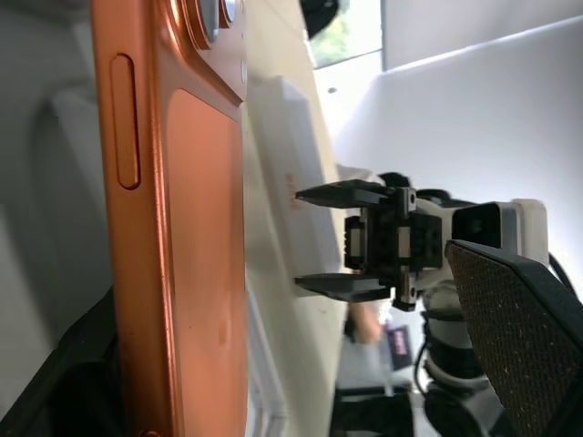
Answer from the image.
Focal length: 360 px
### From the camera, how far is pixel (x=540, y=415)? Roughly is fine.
It's roughly 0.06 m from the lens.

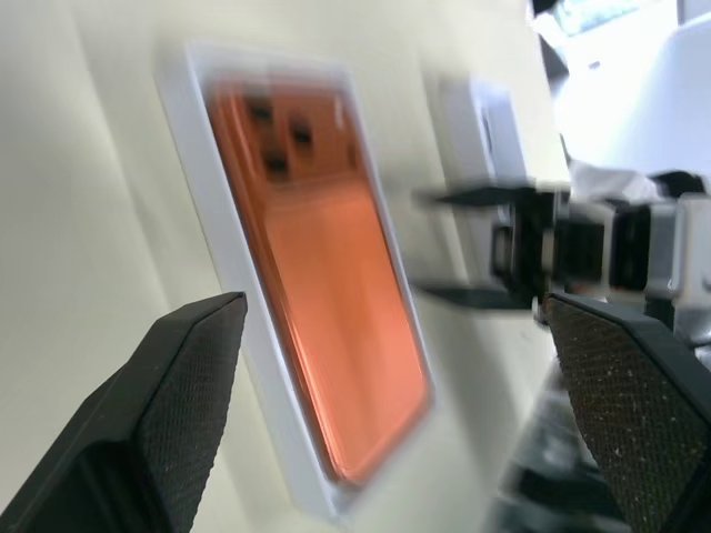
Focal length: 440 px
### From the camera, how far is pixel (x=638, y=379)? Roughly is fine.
It's roughly 0.07 m from the lens.

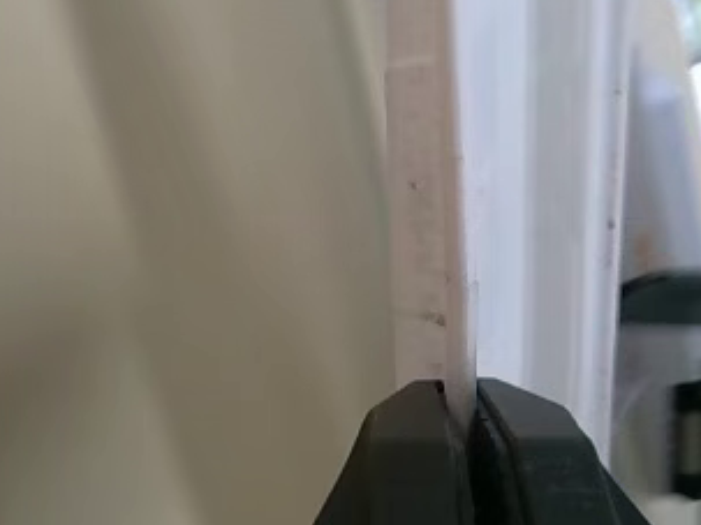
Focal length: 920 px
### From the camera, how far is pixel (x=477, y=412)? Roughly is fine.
It's roughly 0.09 m from the lens.

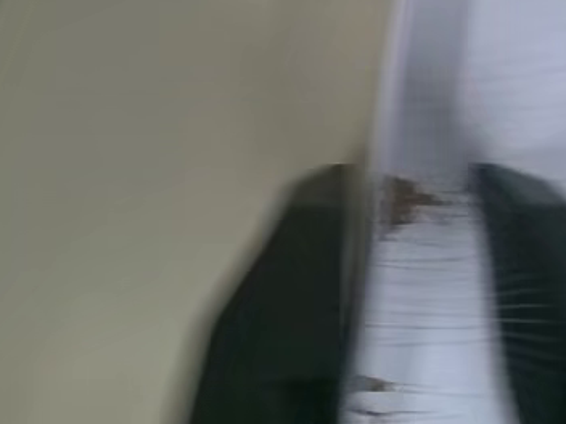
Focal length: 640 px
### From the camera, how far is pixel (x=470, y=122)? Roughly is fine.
It's roughly 0.10 m from the lens.

